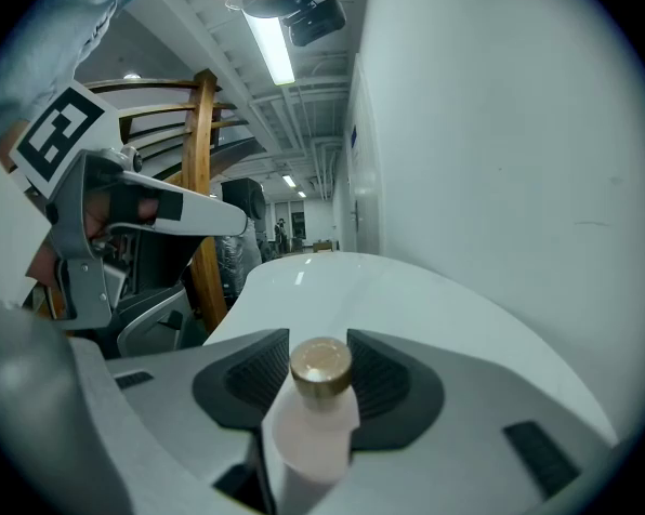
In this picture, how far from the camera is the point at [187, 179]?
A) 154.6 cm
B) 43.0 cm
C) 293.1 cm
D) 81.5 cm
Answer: D
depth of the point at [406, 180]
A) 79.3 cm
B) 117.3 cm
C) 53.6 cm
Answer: C
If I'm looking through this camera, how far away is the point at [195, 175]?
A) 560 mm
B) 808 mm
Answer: B
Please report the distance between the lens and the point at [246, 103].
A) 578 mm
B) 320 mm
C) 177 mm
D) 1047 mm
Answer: D
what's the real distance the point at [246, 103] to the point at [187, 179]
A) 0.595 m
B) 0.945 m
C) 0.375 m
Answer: B
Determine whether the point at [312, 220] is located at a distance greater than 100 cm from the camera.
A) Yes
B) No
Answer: A
